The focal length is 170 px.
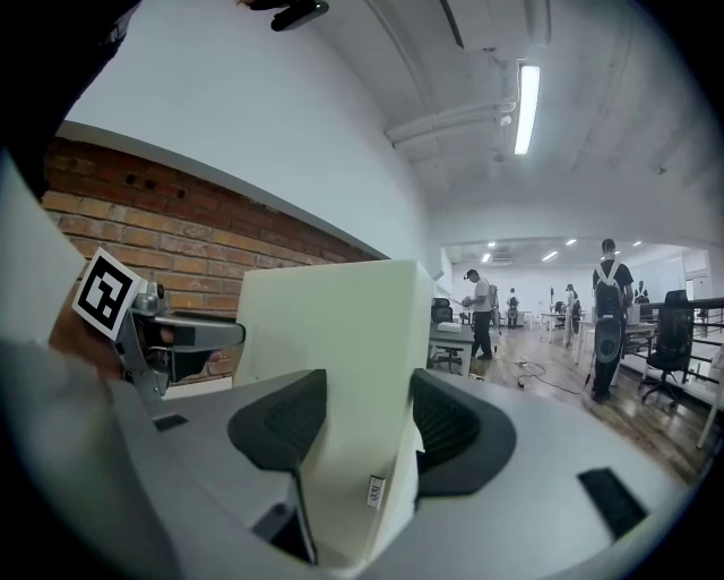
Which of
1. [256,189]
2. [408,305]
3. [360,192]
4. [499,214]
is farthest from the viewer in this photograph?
[499,214]

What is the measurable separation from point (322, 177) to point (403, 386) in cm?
92.2

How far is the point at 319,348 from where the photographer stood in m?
0.101

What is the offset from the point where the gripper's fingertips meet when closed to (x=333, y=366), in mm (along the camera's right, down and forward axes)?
(-12, -6, -9)

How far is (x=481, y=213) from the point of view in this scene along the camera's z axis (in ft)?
7.823

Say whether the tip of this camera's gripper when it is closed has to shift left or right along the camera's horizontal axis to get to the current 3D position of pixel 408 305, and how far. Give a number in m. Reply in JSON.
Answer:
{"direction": "right", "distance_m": 0.032}

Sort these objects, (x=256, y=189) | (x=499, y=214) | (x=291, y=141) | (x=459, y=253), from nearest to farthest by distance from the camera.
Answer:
1. (x=256, y=189)
2. (x=291, y=141)
3. (x=499, y=214)
4. (x=459, y=253)

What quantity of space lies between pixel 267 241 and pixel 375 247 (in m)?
0.717

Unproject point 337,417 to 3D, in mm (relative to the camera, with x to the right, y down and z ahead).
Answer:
(-17, 81, 92)

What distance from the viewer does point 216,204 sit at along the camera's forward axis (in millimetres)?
471

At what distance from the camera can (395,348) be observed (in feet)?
0.293

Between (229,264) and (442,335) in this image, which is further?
(442,335)

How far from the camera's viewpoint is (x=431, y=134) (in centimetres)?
135.3

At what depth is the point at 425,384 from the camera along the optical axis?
0.260 ft

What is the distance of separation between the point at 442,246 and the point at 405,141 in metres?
1.810

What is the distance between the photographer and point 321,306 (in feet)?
0.337

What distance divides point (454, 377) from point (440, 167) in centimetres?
296.2

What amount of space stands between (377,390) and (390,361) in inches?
0.73

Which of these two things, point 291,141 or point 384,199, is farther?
point 384,199

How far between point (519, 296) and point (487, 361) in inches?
119.30

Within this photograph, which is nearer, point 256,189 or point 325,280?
point 325,280

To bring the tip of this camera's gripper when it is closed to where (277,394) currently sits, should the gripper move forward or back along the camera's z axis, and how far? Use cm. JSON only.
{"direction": "back", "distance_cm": 4.6}

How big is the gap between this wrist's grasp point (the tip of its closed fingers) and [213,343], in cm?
15.2

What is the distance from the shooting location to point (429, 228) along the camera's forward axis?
2849 millimetres

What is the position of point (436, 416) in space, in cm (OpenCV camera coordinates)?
(3.5, 6.2, 6.8)

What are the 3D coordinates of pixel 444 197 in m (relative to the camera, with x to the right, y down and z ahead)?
(1.413, -1.605, 2.687)

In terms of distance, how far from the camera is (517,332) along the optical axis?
396.4 cm
